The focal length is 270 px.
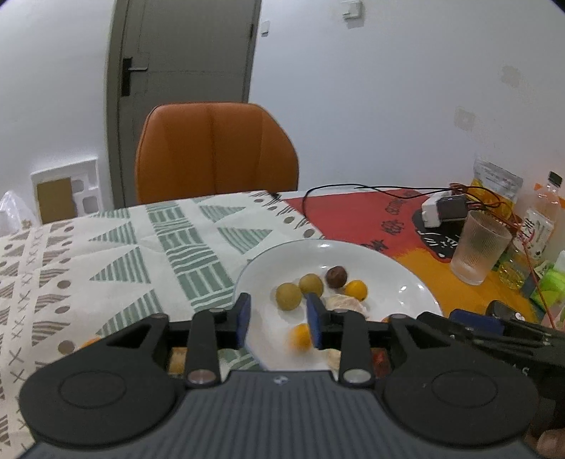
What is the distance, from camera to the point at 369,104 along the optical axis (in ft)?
2.742

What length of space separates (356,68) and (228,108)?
515 mm

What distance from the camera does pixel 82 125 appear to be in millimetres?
1078

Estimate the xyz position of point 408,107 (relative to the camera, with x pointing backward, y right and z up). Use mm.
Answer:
(-705, 398, 385)

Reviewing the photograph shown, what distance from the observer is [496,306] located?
0.850 feet

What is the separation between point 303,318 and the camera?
0.809 feet

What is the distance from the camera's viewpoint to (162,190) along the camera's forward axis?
56.3cm

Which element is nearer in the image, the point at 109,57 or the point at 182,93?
the point at 109,57

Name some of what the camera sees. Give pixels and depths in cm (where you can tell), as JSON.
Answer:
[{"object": "ribbed glass", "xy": [478, 248]}, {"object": "white plate", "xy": [411, 280], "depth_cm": 26.9}, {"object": "blurred small orange fruit", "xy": [300, 337], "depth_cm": 21.0}, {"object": "small orange kumquat", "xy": [355, 289], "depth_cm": 26.3}, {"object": "orange chair", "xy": [215, 152], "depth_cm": 70.2}]

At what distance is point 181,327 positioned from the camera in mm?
90

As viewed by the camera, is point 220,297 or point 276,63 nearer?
point 220,297

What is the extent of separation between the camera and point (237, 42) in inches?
51.82

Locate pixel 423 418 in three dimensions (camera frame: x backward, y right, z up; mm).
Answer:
(-40, 31, -40)

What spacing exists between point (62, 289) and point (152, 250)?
128 millimetres

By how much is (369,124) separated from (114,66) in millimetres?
1334

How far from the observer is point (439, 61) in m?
0.558

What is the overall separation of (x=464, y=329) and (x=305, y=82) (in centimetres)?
120.7

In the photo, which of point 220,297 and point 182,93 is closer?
point 220,297
